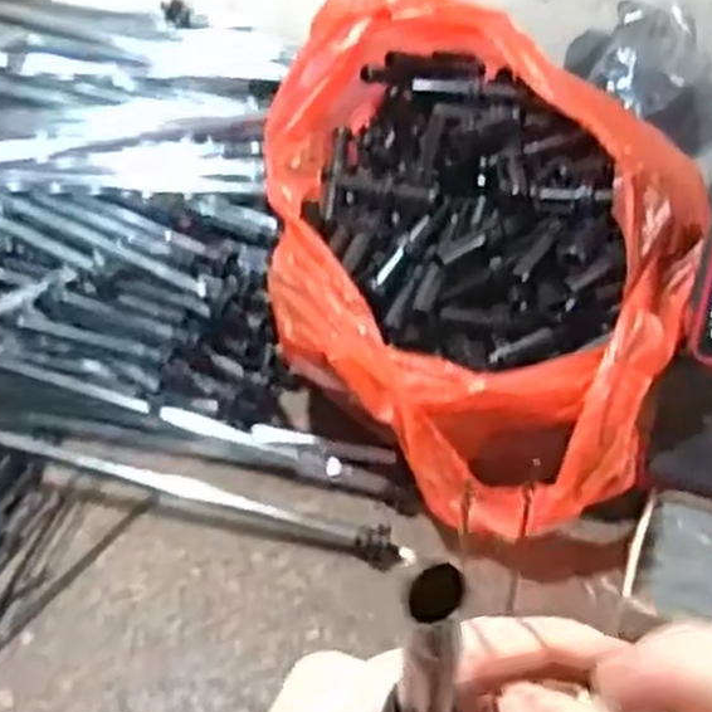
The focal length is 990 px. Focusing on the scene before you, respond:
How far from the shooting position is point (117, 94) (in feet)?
2.550

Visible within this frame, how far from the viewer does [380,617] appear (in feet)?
1.763

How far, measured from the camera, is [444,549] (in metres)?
0.579

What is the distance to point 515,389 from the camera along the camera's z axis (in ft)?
1.736

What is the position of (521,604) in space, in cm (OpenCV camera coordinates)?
(9.1, 13.1, 54.1)

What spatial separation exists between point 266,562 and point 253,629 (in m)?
0.039

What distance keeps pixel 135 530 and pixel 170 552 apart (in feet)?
0.082

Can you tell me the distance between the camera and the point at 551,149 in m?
0.610

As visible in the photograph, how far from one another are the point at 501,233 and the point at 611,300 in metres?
0.076

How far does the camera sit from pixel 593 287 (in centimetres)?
55.6

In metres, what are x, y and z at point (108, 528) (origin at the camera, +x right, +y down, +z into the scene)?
(-0.131, 0.092, 0.579)

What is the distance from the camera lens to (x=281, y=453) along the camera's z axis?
24.11 inches

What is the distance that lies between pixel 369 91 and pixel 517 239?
163 mm

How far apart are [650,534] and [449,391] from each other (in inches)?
5.44

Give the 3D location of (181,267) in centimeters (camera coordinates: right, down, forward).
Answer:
(-10.0, -5.5, 60.5)

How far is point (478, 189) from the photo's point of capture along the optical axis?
2.016 ft

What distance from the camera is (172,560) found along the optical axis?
566mm

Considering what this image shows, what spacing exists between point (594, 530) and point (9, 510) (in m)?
0.325
